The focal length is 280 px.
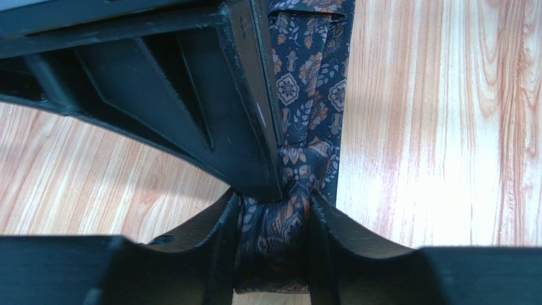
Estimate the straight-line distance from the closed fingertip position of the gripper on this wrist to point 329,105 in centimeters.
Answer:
6.0

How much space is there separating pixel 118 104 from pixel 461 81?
0.588 feet

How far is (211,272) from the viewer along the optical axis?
7.2 centimetres

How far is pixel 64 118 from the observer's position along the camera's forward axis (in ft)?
0.625

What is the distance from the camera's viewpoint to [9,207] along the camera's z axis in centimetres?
17.9

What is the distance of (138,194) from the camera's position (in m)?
0.170

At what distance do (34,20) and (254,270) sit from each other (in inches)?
4.21

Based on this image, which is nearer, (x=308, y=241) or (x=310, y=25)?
(x=308, y=241)

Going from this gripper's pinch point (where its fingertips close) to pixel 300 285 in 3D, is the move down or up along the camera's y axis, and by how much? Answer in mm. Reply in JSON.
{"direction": "down", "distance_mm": 40}

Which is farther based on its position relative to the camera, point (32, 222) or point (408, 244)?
point (32, 222)

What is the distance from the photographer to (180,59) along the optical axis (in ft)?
0.256

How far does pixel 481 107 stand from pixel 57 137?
27.1cm

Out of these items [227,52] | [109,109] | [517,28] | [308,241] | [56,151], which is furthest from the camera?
[56,151]

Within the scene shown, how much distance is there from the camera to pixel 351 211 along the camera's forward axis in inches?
5.95

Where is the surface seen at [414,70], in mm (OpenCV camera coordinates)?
(85, -52, 166)

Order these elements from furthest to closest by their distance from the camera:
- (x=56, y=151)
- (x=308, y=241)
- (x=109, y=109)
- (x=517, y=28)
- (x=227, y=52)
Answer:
(x=56, y=151)
(x=517, y=28)
(x=308, y=241)
(x=109, y=109)
(x=227, y=52)

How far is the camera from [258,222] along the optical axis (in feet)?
0.390

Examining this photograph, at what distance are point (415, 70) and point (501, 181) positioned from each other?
3.05 inches

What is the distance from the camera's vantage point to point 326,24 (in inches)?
6.78

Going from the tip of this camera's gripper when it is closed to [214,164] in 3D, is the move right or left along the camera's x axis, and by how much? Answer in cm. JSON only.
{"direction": "left", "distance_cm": 2.3}

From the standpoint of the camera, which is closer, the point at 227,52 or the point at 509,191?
the point at 227,52

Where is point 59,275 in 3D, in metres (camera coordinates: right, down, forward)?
(-0.025, 0.014, 0.031)

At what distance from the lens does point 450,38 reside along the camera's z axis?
0.168 meters

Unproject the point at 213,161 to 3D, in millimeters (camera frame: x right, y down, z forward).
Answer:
(-24, 2, 107)

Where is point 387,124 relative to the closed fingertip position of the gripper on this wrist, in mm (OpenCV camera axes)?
(66, -37, 11)

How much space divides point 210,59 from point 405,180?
12.4cm

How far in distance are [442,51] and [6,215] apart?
297 millimetres
